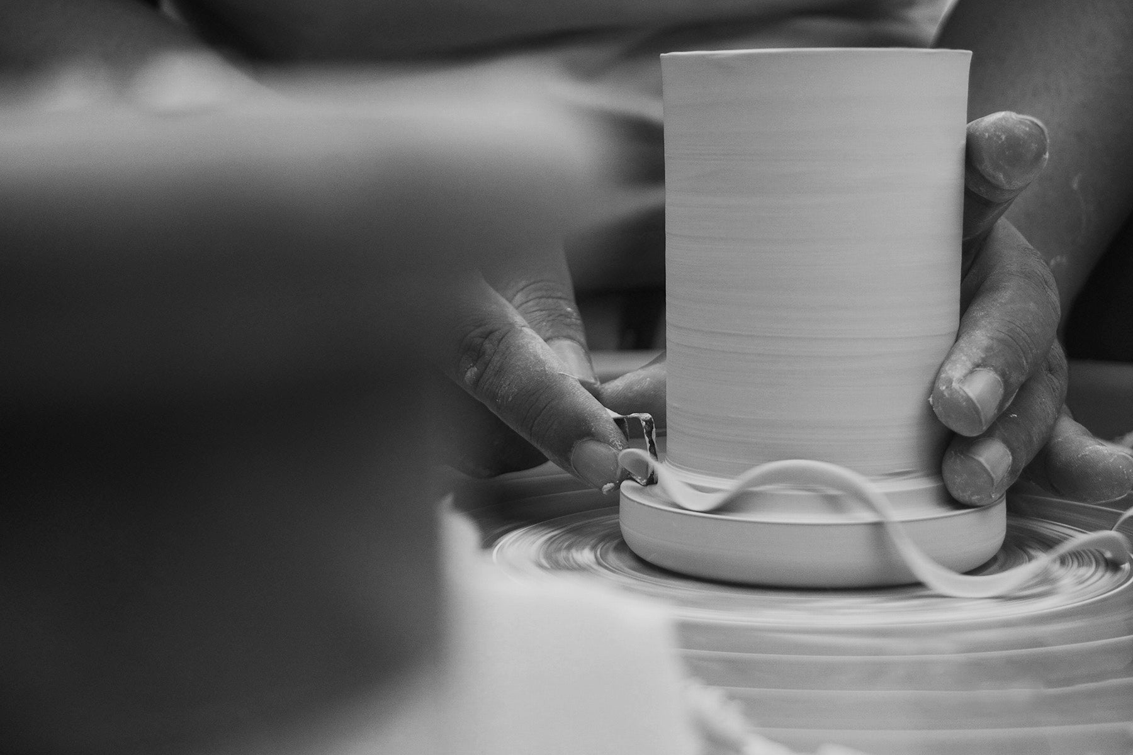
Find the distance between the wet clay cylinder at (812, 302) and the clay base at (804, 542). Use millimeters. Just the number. 59
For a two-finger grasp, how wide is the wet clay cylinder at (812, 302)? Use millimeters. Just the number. 72
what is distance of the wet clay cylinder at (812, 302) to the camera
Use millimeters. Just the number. 465
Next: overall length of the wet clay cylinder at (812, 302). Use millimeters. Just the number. 133
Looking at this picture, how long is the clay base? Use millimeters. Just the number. 93
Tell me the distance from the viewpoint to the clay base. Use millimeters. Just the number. 463
